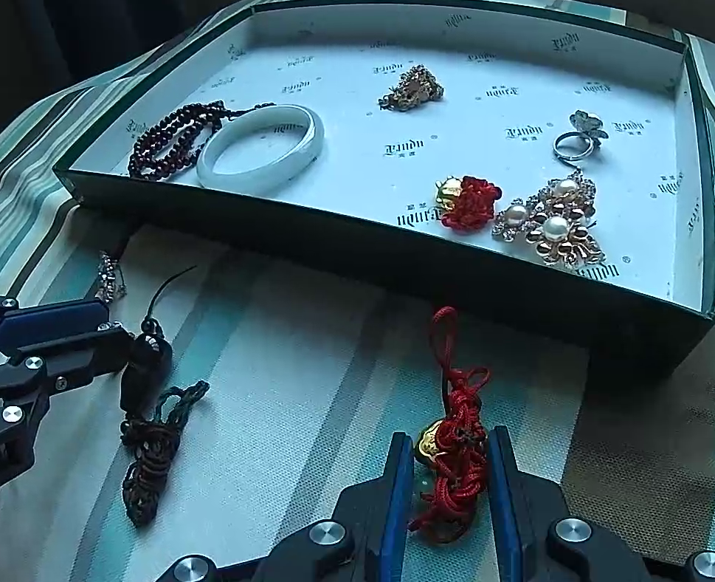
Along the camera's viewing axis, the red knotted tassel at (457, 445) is 111mm out.
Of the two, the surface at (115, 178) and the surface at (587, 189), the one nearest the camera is the surface at (587, 189).
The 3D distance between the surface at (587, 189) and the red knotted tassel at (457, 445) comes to 105mm.
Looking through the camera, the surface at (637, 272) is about 145mm away.
